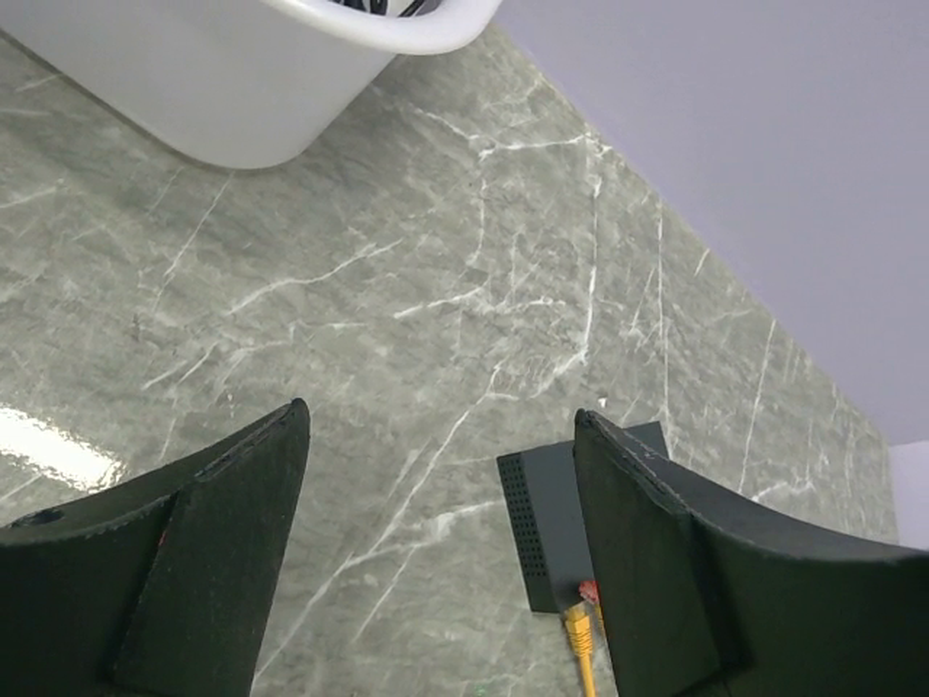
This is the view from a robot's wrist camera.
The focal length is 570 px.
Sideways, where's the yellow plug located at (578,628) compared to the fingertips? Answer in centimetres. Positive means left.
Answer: -7.9
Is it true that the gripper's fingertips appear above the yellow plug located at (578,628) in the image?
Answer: yes
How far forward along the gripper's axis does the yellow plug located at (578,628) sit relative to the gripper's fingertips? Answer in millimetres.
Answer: 13
